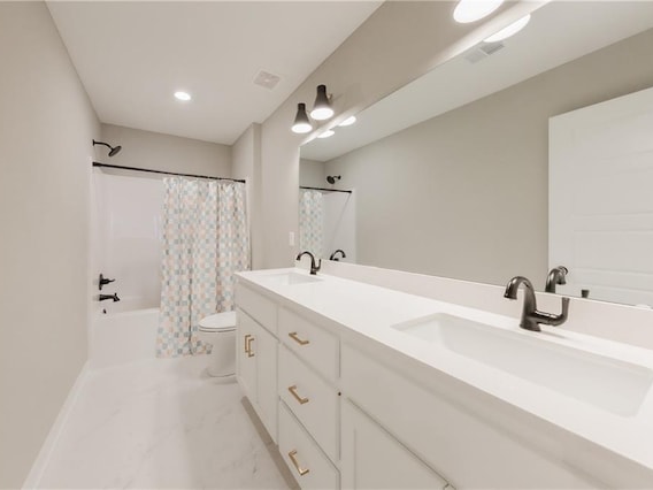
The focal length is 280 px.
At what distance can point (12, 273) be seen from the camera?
1.06 m

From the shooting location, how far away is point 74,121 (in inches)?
73.3

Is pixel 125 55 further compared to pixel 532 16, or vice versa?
pixel 125 55

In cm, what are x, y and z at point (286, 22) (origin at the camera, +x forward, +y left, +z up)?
(153, 22, 122)

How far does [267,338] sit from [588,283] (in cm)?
126

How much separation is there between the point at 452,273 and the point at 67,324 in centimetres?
228

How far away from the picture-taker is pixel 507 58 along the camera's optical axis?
1.02 m

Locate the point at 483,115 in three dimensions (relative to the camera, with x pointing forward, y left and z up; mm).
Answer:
(1104, -601, 498)

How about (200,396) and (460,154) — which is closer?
(460,154)

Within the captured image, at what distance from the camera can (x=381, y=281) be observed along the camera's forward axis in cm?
154

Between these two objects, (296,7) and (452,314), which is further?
(296,7)

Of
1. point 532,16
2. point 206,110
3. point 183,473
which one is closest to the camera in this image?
point 532,16

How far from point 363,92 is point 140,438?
2271 millimetres

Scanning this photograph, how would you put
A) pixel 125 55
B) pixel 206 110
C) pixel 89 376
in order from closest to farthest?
pixel 125 55 < pixel 89 376 < pixel 206 110

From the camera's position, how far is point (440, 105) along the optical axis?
4.07 feet

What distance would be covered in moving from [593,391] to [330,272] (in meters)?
1.39

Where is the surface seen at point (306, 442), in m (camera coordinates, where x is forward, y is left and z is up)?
(1.06, 0.08, -0.75)

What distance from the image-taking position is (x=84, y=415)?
1.68 metres

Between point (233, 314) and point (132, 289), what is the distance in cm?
147

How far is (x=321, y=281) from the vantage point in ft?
5.61

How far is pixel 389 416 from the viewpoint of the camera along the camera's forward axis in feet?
2.33

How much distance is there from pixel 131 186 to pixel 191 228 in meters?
0.99

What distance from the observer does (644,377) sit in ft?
2.08
